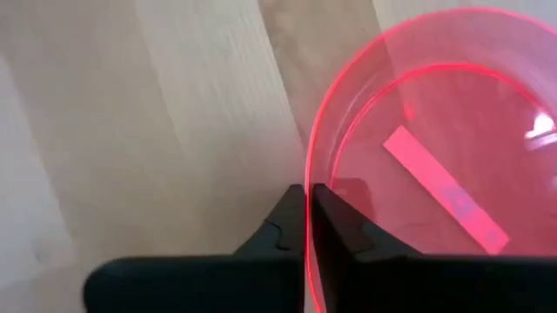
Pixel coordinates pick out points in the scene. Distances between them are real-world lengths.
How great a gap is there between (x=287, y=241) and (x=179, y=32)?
9.3 cm

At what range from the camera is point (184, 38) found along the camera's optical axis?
111 millimetres

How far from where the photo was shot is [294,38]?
11.7 centimetres

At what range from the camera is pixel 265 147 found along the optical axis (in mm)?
115

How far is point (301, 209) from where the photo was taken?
8.1cm

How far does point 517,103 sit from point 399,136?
0.200 feet

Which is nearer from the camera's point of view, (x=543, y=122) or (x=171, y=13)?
(x=171, y=13)

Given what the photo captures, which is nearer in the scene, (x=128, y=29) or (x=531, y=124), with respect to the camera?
(x=128, y=29)

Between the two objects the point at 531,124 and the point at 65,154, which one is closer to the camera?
the point at 65,154

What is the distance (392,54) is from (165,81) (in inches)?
3.79

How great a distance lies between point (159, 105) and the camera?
110mm

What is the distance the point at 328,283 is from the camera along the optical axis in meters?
0.081

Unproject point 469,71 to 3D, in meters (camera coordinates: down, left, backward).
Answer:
(-0.039, -0.087, -0.127)

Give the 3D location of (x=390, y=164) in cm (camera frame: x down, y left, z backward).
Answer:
(0.3, -4.9, -12.3)

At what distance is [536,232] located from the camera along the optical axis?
13.2 cm

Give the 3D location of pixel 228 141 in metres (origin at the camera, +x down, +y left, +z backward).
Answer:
(-0.007, 0.020, -0.113)

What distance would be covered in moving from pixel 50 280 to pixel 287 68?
0.399 feet

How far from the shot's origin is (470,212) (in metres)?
0.128

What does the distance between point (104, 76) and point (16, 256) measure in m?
0.074

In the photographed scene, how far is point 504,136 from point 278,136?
0.346 ft

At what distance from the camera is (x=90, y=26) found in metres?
0.107
